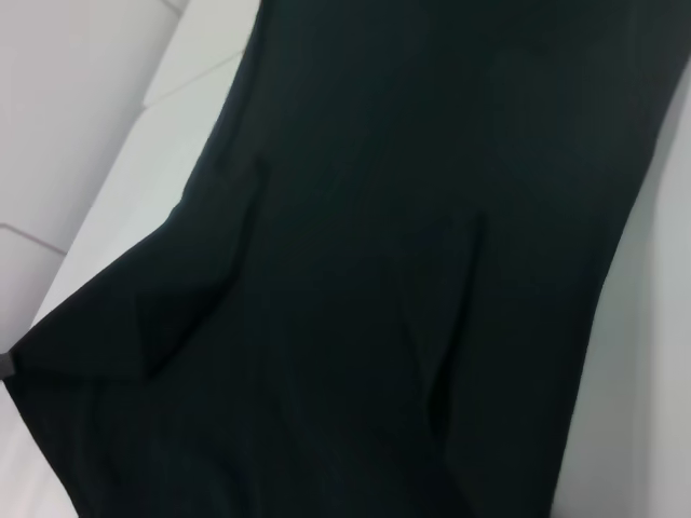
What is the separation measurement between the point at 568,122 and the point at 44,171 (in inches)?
30.77

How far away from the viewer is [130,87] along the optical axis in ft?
3.148

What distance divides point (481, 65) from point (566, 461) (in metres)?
0.226

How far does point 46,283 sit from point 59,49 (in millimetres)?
318

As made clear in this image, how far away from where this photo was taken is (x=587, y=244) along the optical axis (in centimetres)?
27.1

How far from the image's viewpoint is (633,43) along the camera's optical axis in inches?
11.81

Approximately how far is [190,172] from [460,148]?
1.204ft

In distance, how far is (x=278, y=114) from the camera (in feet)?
1.762

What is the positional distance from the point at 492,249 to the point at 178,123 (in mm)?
543

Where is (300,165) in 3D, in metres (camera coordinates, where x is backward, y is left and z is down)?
(-0.467, 0.037, -0.068)

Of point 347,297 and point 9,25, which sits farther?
point 9,25

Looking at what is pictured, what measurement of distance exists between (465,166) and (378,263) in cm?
6.8

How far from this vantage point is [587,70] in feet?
1.023

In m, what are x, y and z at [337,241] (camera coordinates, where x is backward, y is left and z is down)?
(-0.385, 0.009, -0.012)

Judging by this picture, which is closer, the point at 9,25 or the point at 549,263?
the point at 549,263

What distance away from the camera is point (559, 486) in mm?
233

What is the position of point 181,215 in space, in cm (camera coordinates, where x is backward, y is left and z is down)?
(-56.4, 14.6, -3.9)

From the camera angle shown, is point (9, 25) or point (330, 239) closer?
point (330, 239)

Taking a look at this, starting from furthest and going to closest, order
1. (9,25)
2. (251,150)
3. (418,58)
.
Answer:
(9,25), (251,150), (418,58)

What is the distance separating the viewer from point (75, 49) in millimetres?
906

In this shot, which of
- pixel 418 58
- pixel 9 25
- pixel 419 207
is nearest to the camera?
pixel 419 207

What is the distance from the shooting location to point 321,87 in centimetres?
50.1

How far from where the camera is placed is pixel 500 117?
0.339m
